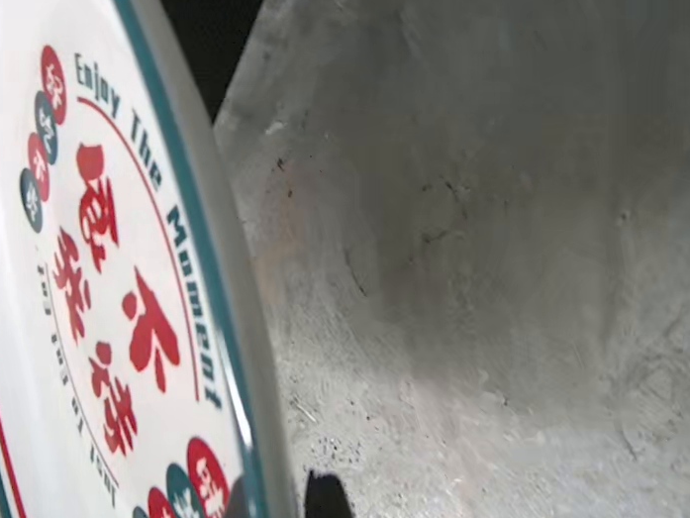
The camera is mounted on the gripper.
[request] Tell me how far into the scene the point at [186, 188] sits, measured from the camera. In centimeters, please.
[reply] 7.1 centimeters
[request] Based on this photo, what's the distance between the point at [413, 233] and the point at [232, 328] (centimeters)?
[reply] 19.2 centimeters
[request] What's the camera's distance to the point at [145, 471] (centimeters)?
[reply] 16.3 centimeters
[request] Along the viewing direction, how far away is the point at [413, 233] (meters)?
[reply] 0.259 meters
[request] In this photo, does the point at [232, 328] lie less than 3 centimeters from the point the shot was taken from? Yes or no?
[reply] no
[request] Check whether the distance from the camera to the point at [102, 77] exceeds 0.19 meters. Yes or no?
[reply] no
